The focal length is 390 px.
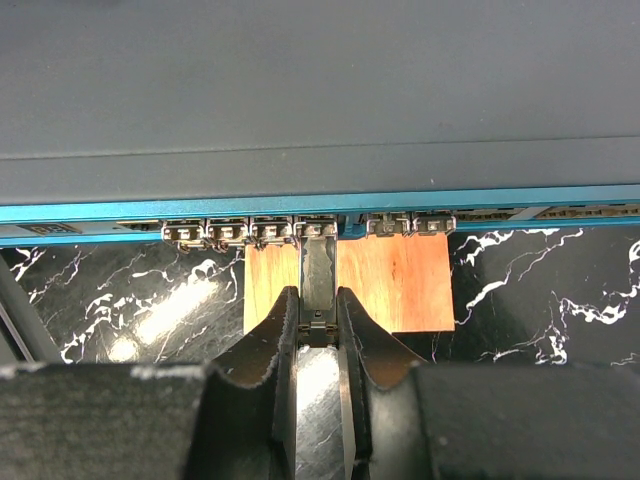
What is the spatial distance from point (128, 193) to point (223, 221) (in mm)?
30

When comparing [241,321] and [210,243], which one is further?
[241,321]

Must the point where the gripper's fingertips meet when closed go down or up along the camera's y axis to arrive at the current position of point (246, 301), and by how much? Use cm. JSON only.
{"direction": "down", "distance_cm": 4.3}

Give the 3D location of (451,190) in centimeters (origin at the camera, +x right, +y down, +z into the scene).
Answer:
(3.9, -1.7, 12.1)

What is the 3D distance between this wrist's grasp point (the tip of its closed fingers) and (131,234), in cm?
7.9

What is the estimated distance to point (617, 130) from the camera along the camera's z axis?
124 millimetres

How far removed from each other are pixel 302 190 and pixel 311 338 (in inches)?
1.90

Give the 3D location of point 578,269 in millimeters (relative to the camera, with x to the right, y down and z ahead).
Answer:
(274, 27, 417)

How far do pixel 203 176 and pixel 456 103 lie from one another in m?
0.085

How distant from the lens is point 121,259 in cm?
46.2

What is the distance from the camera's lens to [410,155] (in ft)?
0.403

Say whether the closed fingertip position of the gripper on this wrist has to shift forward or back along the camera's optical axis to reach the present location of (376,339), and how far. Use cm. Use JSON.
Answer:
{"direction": "back", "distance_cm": 5.7}

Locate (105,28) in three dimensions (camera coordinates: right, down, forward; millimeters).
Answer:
(-76, -75, 135)

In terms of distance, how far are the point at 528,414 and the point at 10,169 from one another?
153 mm

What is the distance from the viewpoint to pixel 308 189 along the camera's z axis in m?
0.121

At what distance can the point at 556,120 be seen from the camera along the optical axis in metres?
0.125

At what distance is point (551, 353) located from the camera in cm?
40.2

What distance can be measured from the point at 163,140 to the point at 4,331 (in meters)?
0.485

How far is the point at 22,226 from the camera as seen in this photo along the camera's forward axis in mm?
139

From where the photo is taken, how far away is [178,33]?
0.441 feet

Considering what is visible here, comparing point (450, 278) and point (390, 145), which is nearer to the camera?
point (390, 145)

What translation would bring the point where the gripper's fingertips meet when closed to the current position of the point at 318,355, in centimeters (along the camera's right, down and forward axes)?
(-0.4, 10.0, 27.2)

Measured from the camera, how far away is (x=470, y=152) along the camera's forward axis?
4.83 inches

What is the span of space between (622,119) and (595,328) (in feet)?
1.179

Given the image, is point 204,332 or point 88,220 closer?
point 88,220
